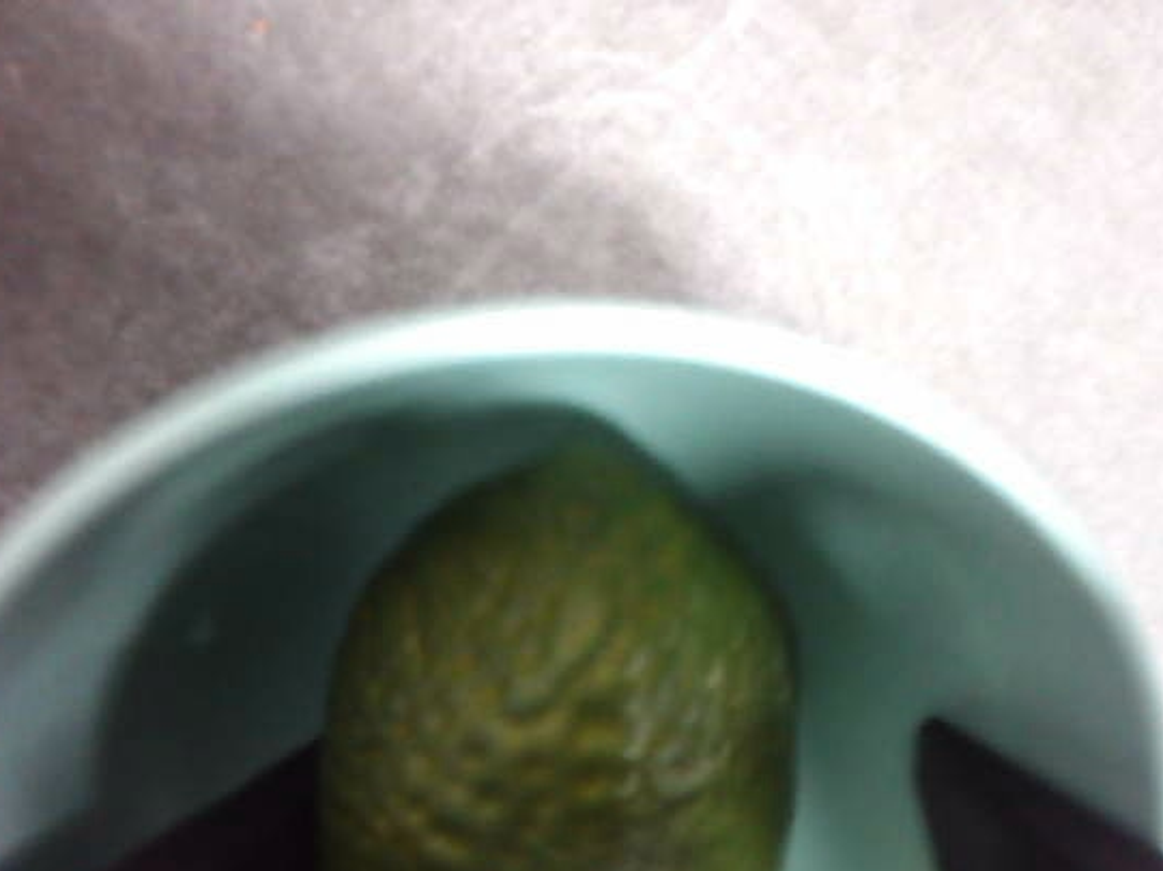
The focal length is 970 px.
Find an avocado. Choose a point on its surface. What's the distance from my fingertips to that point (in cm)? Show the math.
Where the fingertips would meet: at (647, 751), depth: about 12.3 cm
Avocado: at (553, 783), depth: about 8.5 cm
Forward = object depth - fingertip depth = 8.5 - 12.3 = -3.8 cm
Right of the fingertips: about -0.8 cm
Down from the fingertips: about -0.6 cm
Straight-line distance = sqrt(forward^2 + right^2 + down^2) = sqrt((-3.8)^2 + (-0.8)^2 + (-0.6)^2) = 3.9 cm
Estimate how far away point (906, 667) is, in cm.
12.5
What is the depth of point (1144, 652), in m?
0.164
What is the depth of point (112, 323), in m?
0.123
